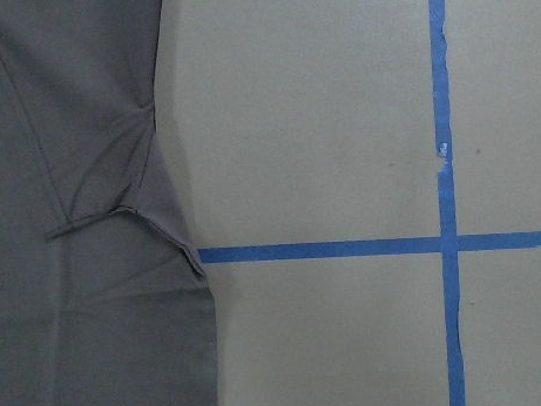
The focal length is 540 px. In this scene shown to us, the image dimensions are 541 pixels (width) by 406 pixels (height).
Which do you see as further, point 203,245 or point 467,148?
point 203,245

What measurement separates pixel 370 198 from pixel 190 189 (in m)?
0.118

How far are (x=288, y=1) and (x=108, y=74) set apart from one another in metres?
0.127

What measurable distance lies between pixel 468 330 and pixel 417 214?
0.261 feet

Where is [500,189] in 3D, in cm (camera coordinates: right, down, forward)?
(14.4, -0.8, 33.1)

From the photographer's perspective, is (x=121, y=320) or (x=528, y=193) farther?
(x=121, y=320)

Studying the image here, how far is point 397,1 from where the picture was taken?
34.3cm

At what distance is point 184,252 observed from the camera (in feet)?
1.170

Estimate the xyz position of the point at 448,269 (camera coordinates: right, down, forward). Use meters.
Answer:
(0.112, 0.042, 0.335)

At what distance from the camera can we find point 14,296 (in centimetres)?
37.7

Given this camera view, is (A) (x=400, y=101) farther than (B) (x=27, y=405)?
No

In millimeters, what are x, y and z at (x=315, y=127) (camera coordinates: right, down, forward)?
(29, -49, 350)

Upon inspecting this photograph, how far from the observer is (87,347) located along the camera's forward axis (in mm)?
368

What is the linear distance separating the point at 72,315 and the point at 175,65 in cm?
17.9

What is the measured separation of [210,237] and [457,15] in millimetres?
213

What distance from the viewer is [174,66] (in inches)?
14.35

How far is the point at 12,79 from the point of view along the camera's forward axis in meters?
0.379

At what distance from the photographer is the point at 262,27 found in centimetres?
35.6

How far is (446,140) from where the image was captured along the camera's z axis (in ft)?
1.105

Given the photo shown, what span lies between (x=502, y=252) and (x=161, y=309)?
0.221m

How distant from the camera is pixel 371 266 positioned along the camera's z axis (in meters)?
0.343
